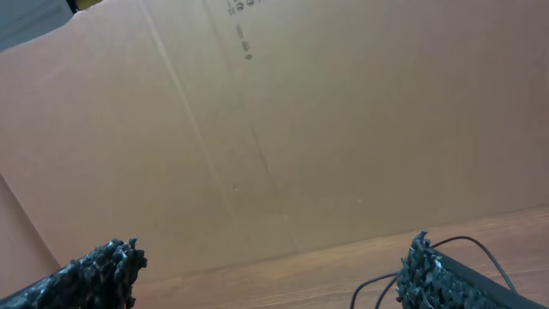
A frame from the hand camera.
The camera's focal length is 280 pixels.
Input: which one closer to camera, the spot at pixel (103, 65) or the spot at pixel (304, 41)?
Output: The spot at pixel (304, 41)
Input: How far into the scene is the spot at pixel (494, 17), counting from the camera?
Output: About 51.1 centimeters
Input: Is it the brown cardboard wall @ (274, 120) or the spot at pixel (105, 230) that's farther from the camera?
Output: The spot at pixel (105, 230)
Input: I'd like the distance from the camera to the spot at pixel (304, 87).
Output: About 61.2 centimeters
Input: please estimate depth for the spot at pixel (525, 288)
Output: About 46.0 centimeters
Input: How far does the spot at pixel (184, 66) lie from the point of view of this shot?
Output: About 64.5 centimeters
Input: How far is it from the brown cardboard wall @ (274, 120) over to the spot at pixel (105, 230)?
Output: About 64.1 centimeters
